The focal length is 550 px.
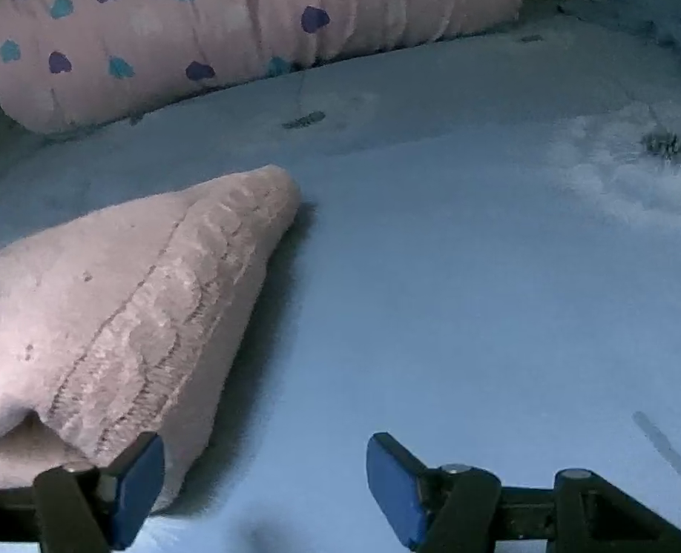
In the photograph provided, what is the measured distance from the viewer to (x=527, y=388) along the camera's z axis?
205 mm

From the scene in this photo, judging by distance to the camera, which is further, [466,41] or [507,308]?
[466,41]

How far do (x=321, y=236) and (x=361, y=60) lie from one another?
507mm

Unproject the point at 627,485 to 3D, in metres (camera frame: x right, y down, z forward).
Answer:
(0.098, 0.067, 0.157)

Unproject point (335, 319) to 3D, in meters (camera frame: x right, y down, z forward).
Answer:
(-0.002, 0.021, 0.271)

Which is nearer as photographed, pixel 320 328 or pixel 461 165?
pixel 320 328

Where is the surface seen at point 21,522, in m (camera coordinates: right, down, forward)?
(-0.052, 0.041, 0.074)

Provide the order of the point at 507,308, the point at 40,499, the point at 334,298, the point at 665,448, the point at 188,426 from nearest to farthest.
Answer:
the point at 40,499 → the point at 665,448 → the point at 188,426 → the point at 507,308 → the point at 334,298

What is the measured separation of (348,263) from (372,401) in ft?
0.355

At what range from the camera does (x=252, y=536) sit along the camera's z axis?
0.177 meters

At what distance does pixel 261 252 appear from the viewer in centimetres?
28.2

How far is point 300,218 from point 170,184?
0.219 m

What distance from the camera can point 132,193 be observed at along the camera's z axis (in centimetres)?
53.1

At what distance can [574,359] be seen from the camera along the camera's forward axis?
0.692ft

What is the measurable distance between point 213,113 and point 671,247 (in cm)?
60.1

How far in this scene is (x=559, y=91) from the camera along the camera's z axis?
0.487m

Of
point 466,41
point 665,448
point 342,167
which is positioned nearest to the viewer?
point 665,448

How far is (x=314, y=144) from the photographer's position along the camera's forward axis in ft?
1.714

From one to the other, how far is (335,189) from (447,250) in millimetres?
119

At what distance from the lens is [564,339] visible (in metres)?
0.222

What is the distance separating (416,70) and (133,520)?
0.659m

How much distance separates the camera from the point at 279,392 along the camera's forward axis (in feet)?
0.776

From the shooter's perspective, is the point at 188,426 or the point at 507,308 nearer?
the point at 188,426
